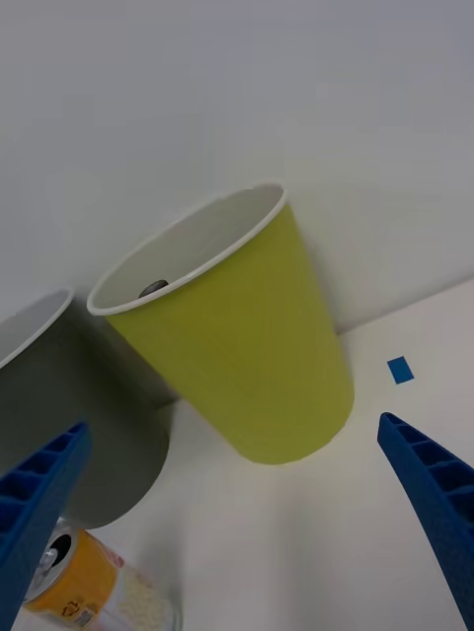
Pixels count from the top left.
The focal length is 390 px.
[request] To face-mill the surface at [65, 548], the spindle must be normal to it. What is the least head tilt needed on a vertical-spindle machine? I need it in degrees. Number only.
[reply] 3
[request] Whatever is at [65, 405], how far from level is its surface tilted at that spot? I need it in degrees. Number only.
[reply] 82
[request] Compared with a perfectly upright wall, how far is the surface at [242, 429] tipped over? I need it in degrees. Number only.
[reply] 4
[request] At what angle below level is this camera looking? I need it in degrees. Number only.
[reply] 26
